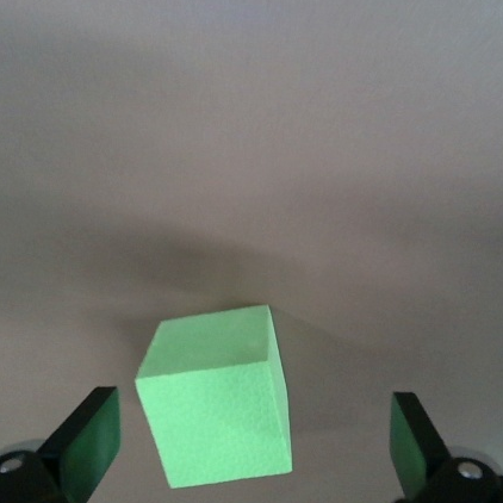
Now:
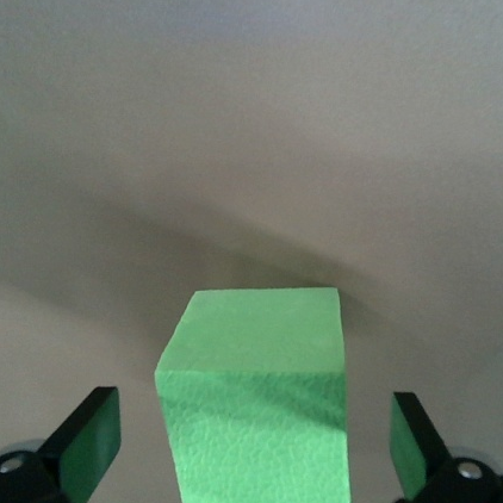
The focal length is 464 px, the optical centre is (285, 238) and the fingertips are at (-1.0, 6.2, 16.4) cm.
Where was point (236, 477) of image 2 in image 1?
[205, 452]
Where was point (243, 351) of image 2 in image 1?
[199, 357]
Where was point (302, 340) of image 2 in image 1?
[240, 344]
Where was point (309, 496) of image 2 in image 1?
[259, 458]
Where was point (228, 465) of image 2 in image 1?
[197, 443]
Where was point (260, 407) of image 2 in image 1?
[214, 395]
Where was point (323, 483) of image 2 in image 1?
[268, 445]
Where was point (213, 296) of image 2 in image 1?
[175, 323]
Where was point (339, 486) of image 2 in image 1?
[280, 446]
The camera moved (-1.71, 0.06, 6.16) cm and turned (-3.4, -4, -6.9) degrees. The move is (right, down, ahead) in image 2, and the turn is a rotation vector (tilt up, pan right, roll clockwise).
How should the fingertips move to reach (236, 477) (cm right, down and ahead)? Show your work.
Match in image 1: (205, 452)
Lens distortion: small
Corrected for the turn = (205, 452) rotated by (3.4, 4, 6.9) degrees = (217, 409)
Disparity in y = 409 - 477 = -68 px
Pixels from centre = 409 - 238 = 171 px
Depth = (focal length × move down - pixels from centre × move ahead) / disparity = (464 × 0.06 - 171 × 6.16) / (-68) = (27.84 - 1053.36) / (-68) = -1025.52 / (-68) = 15.1 cm
Right of the camera = (x - centre x) × depth / focal length = (236 - 285) × 15.1 / 464 = -1.6 cm
Down from the camera = (y - centre y) × depth / focal length = (477 - 238) × 15.1 / 464 = 7.8 cm
From the fingertips = (right, down, depth) - fingertips = (-1.6, 7.8, 15.1) - (-1.0, 6.2, 16.4) = (-0.6, 1.6, -1.3) cm
Between the fingers? maybe
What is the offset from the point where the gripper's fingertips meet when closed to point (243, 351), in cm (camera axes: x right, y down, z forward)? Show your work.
Match in image 1: (199, 357)
Lens distortion: small
Corrected for the turn = (199, 357) rotated by (3.4, 4, 6.9) degrees = (221, 318)
Disparity in y = 318 - 351 = -33 px
Pixels from centre = 318 - 238 = 80 px
Depth = (focal length × move down - pixels from centre × move ahead) / disparity = (464 × 0.06 - 80 × 6.16) / (-33) = (27.84 - 492.8) / (-33) = -464.96 / (-33) = 14.1 cm
Right of the camera = (x - centre x) × depth / focal length = (243 - 285) × 14.1 / 464 = -1.3 cm
Down from the camera = (y - centre y) × depth / focal length = (351 - 238) × 14.1 / 464 = 3.4 cm
From the fingertips = (right, down, depth) - fingertips = (-1.3, 3.4, 14.1) - (-1.0, 6.2, 16.4) = (-0.3, -2.8, -2.3) cm
Between the fingers? no
